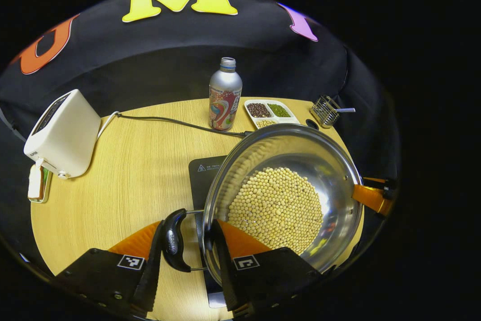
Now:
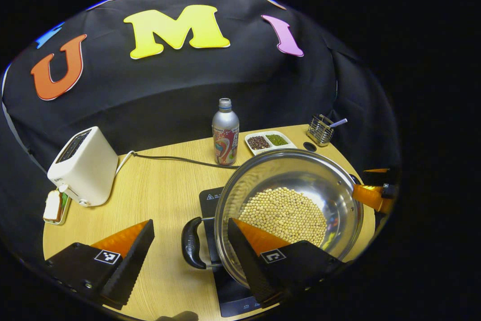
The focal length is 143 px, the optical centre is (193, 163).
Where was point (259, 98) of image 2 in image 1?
[263, 65]
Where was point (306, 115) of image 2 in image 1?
[311, 93]
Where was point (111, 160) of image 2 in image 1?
[92, 124]
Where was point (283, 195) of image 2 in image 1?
[284, 178]
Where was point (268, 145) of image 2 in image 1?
[270, 114]
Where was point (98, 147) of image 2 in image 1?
[76, 113]
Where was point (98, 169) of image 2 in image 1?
[77, 136]
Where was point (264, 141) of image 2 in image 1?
[265, 110]
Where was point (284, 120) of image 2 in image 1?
[288, 92]
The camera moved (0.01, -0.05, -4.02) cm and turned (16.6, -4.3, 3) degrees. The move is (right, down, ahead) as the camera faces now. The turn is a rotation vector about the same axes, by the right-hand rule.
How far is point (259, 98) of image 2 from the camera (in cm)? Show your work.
In image 1: (263, 65)
Lens distortion: too large to triangulate
Estimated depth ≈ 44.6 cm
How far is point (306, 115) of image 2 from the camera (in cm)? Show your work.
In image 1: (311, 93)
Lens distortion: too large to triangulate
Estimated depth ≈ 51.1 cm
